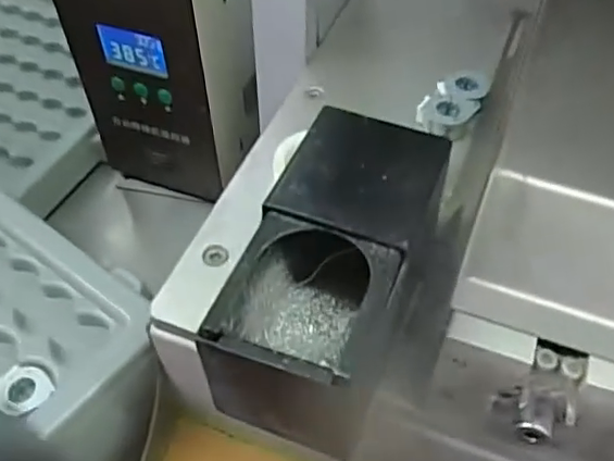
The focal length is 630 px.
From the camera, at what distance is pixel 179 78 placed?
1.465 ft

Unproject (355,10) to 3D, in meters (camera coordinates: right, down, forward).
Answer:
(0.032, -0.145, 0.412)

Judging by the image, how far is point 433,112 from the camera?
0.335 meters

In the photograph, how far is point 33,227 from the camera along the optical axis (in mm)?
371

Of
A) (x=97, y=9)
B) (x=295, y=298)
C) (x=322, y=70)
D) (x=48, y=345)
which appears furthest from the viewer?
(x=97, y=9)

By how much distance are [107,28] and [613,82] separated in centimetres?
33.0

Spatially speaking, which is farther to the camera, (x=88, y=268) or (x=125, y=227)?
(x=125, y=227)

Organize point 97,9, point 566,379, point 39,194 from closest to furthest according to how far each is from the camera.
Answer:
point 566,379 → point 97,9 → point 39,194

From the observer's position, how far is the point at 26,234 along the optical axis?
1.203 feet

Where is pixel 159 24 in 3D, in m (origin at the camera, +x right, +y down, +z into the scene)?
(-0.098, -0.137, 0.420)

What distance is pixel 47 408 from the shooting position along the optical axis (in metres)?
0.303

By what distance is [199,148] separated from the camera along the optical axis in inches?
19.61

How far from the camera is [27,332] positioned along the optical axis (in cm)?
33.9

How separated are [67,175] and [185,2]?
0.225 meters

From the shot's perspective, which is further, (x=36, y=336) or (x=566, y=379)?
(x=36, y=336)

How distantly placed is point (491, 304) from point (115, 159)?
42.1cm

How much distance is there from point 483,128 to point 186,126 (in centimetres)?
26.1

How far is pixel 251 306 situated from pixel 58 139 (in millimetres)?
411

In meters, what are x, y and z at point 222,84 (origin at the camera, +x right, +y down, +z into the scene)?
(-0.062, -0.108, 0.464)

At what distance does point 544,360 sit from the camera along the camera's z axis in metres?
0.191

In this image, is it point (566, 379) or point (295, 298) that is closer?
point (566, 379)

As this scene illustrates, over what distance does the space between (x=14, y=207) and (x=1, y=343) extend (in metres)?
0.091

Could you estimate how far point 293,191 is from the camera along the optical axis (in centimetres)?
22.4
